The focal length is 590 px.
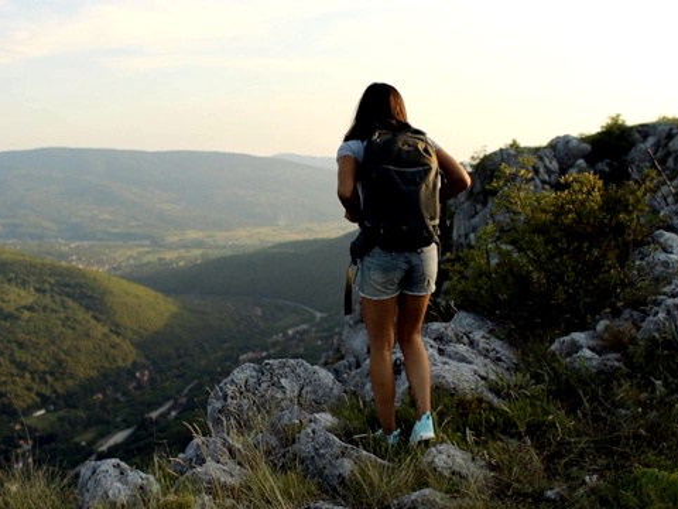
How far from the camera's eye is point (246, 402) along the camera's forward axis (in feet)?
21.4

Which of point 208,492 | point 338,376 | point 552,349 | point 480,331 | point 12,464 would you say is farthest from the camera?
point 338,376

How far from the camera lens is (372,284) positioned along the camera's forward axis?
4624 millimetres

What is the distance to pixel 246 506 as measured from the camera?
395 centimetres

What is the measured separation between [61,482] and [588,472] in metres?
4.36

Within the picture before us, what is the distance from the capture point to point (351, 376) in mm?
7626

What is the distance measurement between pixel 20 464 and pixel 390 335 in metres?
3.24

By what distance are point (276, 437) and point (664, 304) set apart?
4229 millimetres

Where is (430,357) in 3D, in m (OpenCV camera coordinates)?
(1.00, 1.13, 6.50)

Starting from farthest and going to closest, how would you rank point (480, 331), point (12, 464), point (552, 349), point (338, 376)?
1. point (338, 376)
2. point (480, 331)
3. point (552, 349)
4. point (12, 464)

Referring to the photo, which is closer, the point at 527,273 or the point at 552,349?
the point at 552,349

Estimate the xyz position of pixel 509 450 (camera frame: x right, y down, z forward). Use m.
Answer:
(1.29, 1.48, 4.49)

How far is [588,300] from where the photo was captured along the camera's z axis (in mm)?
7535

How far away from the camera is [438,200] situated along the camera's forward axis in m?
4.76

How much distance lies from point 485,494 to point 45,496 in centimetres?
347

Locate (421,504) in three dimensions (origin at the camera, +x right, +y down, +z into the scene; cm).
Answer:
(53, 161, 382)

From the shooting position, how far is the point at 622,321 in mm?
6624

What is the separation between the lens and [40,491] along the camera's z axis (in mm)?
4696

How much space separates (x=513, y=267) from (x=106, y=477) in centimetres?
573

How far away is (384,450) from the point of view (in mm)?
4777

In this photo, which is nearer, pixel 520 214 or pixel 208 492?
pixel 208 492

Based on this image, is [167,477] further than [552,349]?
No

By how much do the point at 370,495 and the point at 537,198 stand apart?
5.45 meters
